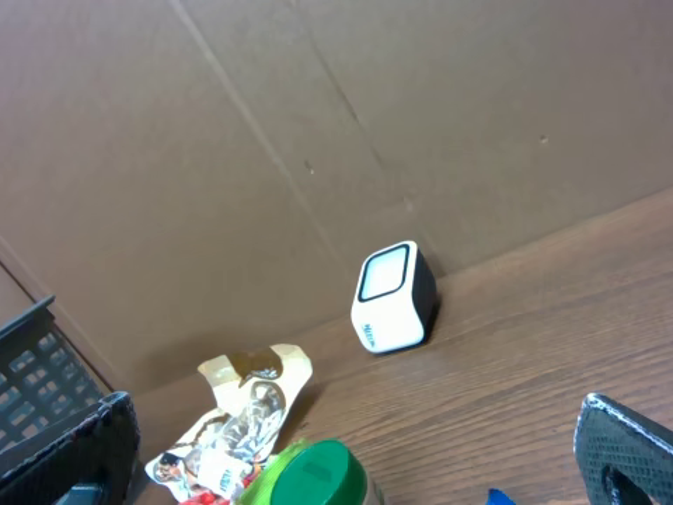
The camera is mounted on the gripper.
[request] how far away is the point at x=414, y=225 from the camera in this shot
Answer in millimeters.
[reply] The point at x=414, y=225 sits about 649 mm away.
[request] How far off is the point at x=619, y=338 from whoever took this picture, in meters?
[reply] Its depth is about 0.374 m.
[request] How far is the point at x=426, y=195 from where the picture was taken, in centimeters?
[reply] Somewhere near 62.3 cm.
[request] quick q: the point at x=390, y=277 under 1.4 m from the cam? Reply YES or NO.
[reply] YES
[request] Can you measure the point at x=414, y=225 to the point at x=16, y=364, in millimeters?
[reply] I get 525 mm.
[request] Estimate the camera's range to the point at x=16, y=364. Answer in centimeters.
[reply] Close to 54.2 cm.
